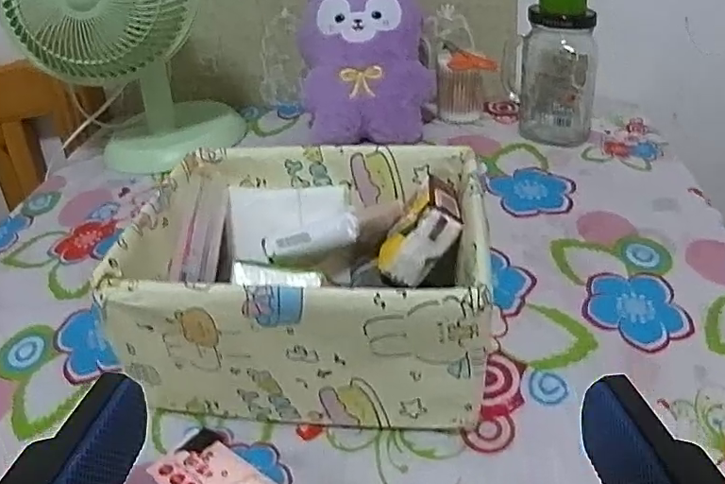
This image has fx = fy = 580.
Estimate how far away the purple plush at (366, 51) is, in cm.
63.0
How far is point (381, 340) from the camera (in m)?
0.264
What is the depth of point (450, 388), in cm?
27.7
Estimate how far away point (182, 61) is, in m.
0.734
